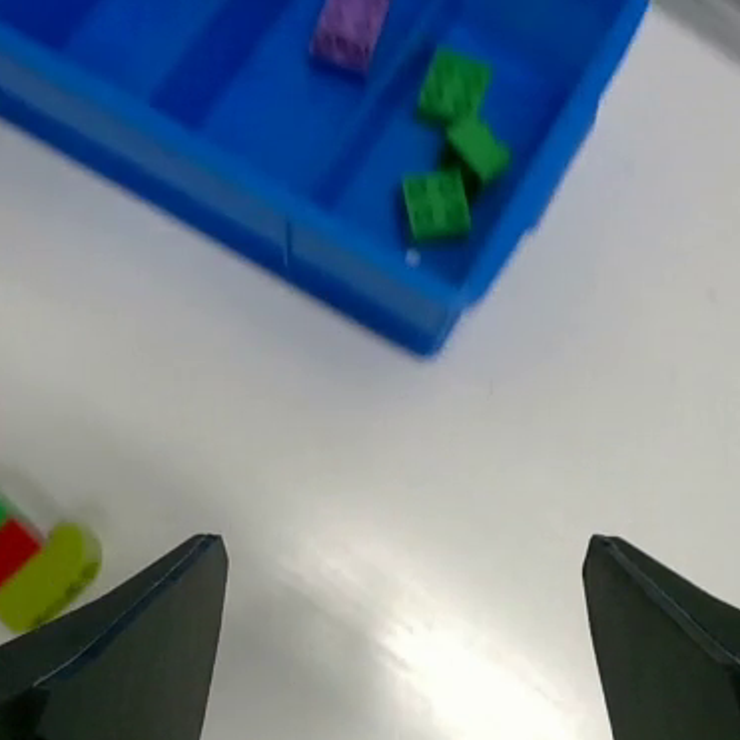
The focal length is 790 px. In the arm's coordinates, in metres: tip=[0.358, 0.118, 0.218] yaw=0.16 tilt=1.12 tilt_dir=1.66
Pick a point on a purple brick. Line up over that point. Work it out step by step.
Purple brick: at (350, 26)
Spot straight below the gripper: (339, 606)
Error right in the picture ≈ -0.002 m
Error up in the picture ≈ 0.295 m
Picture right, in the arm's axes = (cos(yaw), sin(yaw)) = (cos(0.16), sin(0.16)) = (0.987, 0.159)
Picture up, in the arm's axes = (-sin(yaw), cos(yaw)) = (-0.159, 0.987)
Move = error right · picture right + error up · picture up = -0.002 · (0.987, 0.159) + 0.295 · (-0.159, 0.987) = (-0.049, 0.291) m
Target = tip + move = (0.358, 0.118) + (-0.049, 0.291) = (0.309, 0.409) m
Length of the move = √((-0.049)² + 0.291²) = 0.295 m
Lined up before moving (within 0.02 m)? 0.295 ≥ 0.02, so no
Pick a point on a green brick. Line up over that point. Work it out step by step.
Green brick: at (455, 86)
Spot straight below the gripper: (339, 606)
Error right in the picture ≈ 0.054 m
Error up in the picture ≈ 0.265 m
Picture right, in the arm's axes = (cos(yaw), sin(yaw)) = (cos(0.16), sin(0.16)) = (0.987, 0.159)
Picture up, in the arm's axes = (-sin(yaw), cos(yaw)) = (-0.159, 0.987)
Move = error right · picture right + error up · picture up = 0.054 · (0.987, 0.159) + 0.265 · (-0.159, 0.987) = (0.011, 0.270) m
Target = tip + move = (0.358, 0.118) + (0.011, 0.270) = (0.369, 0.388) m
Length of the move = √(0.011² + 0.270²) = 0.270 m
Lined up before moving (within 0.02 m)? 0.270 ≥ 0.02, so no
